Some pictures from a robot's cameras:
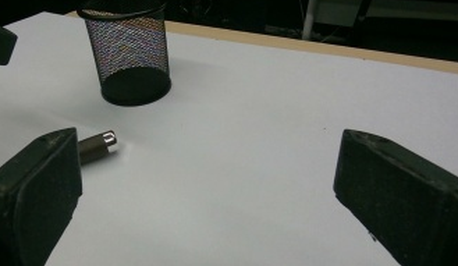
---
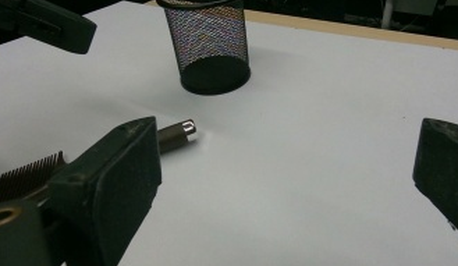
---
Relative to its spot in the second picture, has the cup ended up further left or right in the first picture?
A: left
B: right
A

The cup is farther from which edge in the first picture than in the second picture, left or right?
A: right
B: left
A

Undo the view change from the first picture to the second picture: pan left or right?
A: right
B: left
A

